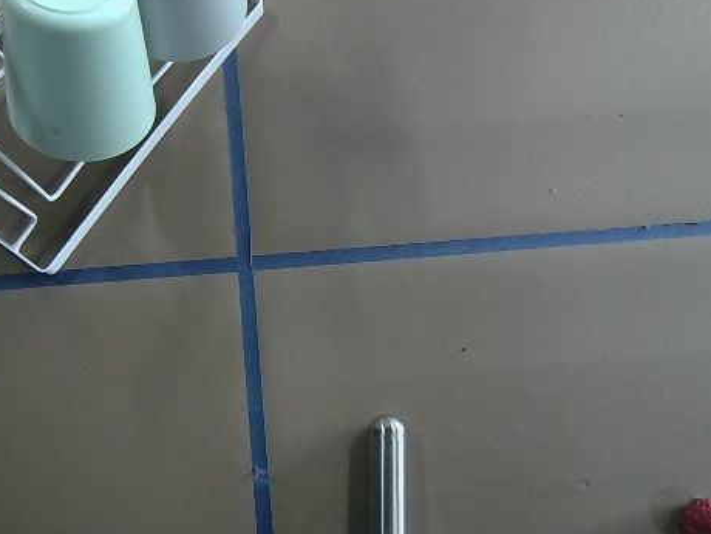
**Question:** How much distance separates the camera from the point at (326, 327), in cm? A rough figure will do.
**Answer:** 46 cm

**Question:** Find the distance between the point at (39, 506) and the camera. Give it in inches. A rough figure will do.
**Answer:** 17 in

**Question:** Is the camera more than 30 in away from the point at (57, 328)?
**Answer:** no

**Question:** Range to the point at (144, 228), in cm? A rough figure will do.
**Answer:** 46 cm

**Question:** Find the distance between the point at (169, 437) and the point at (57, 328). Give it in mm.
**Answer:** 98 mm

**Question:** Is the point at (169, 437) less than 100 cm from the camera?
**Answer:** yes

